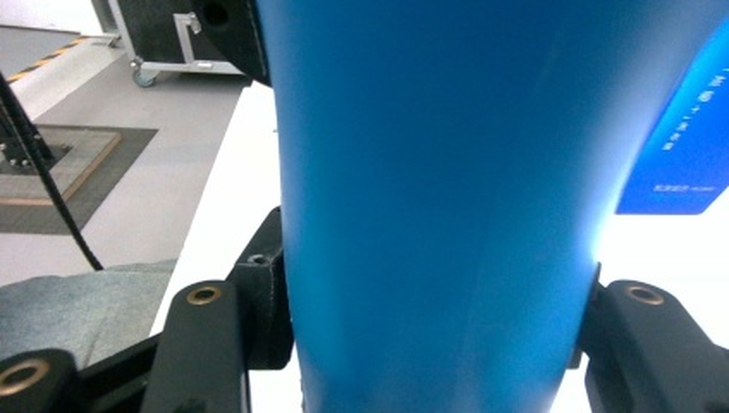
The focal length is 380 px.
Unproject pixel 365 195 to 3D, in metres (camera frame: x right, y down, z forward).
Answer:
(0.000, -0.001, 0.046)

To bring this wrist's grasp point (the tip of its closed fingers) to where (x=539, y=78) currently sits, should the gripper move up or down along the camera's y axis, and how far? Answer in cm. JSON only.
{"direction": "up", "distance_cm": 1.9}

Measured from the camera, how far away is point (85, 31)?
2092 millimetres

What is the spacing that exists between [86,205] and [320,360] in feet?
4.34

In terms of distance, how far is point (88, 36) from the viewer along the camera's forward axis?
2.12m

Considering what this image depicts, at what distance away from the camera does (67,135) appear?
1340 millimetres

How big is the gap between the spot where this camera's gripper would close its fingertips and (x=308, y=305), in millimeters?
54

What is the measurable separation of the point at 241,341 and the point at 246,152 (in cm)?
28.0

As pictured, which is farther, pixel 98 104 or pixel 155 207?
pixel 98 104

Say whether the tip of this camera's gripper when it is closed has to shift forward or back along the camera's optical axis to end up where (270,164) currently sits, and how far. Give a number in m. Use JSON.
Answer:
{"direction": "forward", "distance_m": 0.195}

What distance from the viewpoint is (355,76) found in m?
0.04

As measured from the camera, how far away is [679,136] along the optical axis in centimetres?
23.9

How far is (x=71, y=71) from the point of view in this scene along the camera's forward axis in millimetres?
1784

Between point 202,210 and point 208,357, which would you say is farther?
point 202,210

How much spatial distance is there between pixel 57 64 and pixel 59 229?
4.269 feet

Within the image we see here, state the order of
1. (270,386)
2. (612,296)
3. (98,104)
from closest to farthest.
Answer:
(612,296) < (270,386) < (98,104)

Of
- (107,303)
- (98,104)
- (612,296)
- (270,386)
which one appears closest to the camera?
(612,296)

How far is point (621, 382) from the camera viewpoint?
61 mm

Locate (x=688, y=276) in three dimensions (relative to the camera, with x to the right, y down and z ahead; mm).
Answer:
(212, 46, 242)

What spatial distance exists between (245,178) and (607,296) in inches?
10.43

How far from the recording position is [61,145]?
1287mm

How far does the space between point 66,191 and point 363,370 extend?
1.38 meters

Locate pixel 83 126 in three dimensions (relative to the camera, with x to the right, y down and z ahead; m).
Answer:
(-1.083, -0.307, 1.432)

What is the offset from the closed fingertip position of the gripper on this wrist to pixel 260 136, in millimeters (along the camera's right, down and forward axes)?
(-102, -69, 225)

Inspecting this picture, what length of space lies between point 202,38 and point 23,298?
159.3cm

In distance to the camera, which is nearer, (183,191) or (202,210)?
(202,210)

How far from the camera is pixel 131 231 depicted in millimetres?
1042
